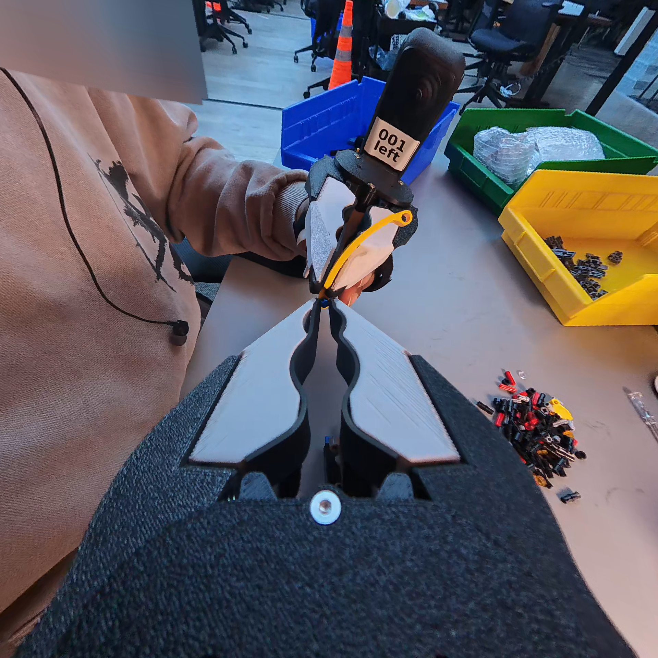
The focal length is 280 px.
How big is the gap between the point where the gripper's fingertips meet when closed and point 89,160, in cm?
21.2

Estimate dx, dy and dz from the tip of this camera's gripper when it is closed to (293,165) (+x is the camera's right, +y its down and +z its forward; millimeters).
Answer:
(-61, -266, 319)

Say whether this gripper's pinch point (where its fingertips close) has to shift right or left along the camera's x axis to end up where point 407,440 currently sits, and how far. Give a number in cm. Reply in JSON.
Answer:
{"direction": "right", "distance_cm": 1.9}

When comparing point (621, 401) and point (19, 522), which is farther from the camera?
point (621, 401)

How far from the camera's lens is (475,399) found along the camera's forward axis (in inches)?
11.30

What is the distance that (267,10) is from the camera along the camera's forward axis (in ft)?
14.547

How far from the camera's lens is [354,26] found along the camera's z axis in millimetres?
2047

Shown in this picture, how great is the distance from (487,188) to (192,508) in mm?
603

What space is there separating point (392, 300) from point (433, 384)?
11.19 inches

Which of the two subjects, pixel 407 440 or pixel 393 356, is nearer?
pixel 407 440

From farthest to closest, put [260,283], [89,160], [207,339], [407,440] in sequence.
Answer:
1. [260,283]
2. [207,339]
3. [89,160]
4. [407,440]

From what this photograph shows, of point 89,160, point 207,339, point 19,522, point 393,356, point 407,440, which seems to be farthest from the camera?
point 207,339

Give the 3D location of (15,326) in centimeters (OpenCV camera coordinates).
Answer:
(-15.6, -0.1, 13.8)

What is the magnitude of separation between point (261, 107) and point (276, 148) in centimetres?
81.0

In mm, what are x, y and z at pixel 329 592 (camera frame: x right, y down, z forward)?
(0, 40, 42)

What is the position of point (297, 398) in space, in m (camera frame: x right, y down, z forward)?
(-0.009, 0.020, 0.079)

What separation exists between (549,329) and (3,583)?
506 millimetres

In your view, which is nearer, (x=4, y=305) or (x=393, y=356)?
(x=393, y=356)

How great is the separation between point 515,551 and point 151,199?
0.403 m

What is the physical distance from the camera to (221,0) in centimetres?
341.2

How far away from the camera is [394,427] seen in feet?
0.232

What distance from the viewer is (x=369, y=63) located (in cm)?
209.8

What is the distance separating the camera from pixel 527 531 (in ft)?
0.170

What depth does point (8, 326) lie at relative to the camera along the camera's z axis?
0.442ft

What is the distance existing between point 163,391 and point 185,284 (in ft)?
0.365

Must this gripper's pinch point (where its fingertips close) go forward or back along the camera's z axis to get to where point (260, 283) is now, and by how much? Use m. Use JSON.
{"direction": "forward", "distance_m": 0.202}

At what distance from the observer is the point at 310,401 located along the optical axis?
0.271 meters
